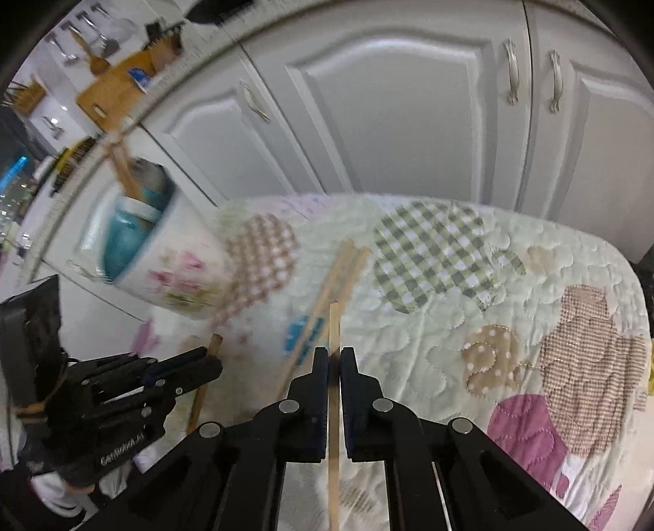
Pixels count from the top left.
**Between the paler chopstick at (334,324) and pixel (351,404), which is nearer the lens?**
pixel (351,404)

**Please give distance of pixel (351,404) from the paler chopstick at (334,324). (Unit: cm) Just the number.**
5.4

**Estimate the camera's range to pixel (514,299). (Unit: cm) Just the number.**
14.7

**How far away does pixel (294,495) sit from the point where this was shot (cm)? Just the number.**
12.5

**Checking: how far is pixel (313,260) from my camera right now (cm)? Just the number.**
23.3

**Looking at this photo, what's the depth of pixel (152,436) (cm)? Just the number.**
9.0

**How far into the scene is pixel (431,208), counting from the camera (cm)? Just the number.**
21.4

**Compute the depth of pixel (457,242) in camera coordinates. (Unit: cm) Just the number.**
18.8

